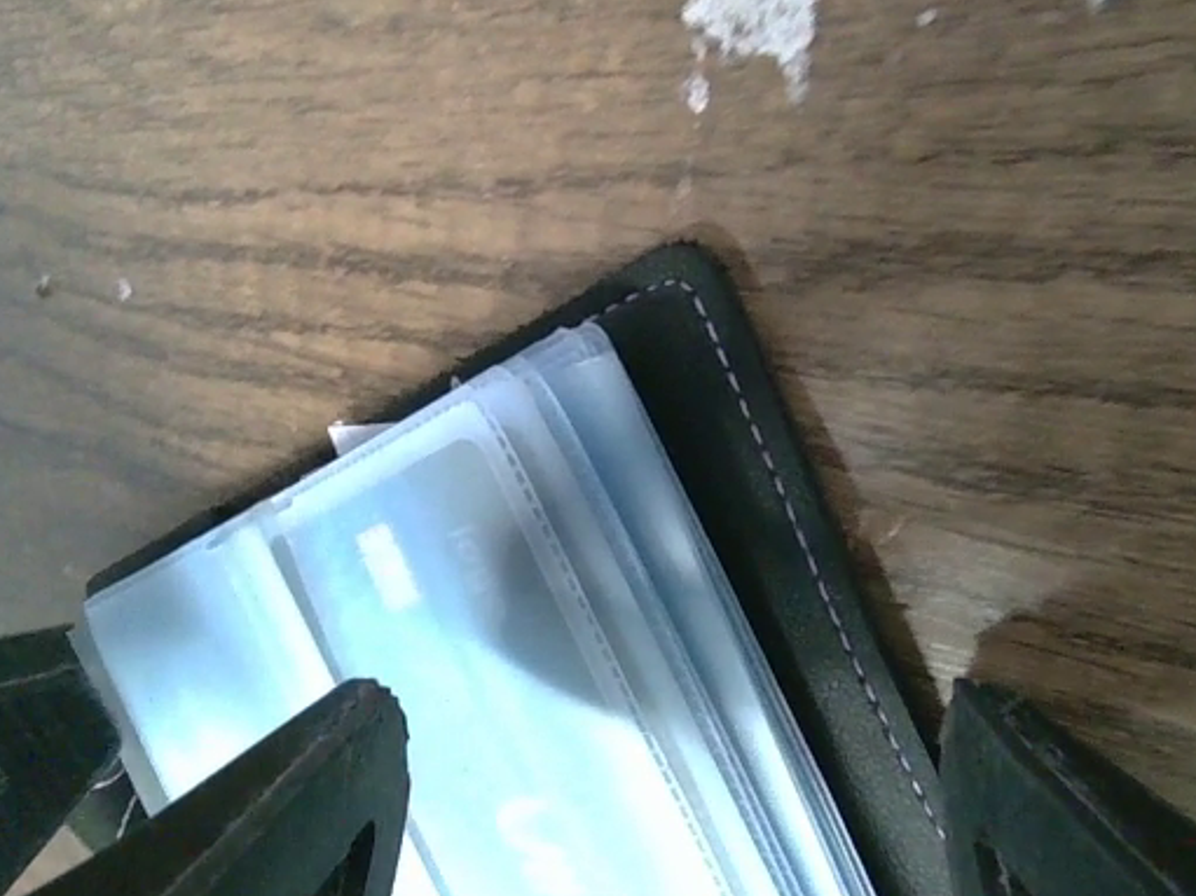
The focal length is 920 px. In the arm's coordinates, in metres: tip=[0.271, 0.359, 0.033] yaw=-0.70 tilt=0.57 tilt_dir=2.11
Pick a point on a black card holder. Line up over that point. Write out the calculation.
Black card holder: pixel (672, 314)
Spot straight below the gripper: (702, 709)
Offset right in the image ≈ -0.008 m
Offset up in the image ≈ 0.043 m
Image right, in the arm's axes = (cos(yaw), sin(yaw)) = (cos(-0.70), sin(-0.70)) = (0.765, -0.644)
Image up, in the arm's axes = (-sin(yaw), cos(yaw)) = (0.644, 0.765)
Move = offset right × image right + offset up × image up = -0.008 × (0.765, -0.644) + 0.043 × (0.644, 0.765) = (0.022, 0.038) m
New position = tip + move = (0.271, 0.359) + (0.022, 0.038) = (0.293, 0.397) m
Length of the move = √(0.022² + 0.038²) = 0.044 m
Lined up to begin with (within 0.02 m)? 0.044 ≥ 0.02, so no
